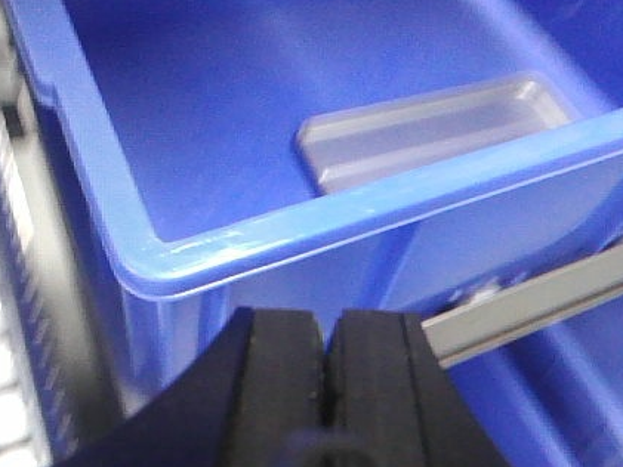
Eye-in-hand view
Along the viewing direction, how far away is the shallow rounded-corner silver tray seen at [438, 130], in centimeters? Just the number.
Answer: 56
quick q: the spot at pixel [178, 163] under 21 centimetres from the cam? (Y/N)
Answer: N
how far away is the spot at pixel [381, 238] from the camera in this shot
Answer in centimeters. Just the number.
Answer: 35
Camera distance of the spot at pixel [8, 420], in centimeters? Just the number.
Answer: 43
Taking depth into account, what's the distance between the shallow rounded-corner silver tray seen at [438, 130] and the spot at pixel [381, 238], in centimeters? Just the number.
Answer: 24
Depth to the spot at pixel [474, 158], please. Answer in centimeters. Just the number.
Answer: 32
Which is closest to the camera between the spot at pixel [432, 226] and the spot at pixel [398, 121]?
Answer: spot at pixel [432, 226]
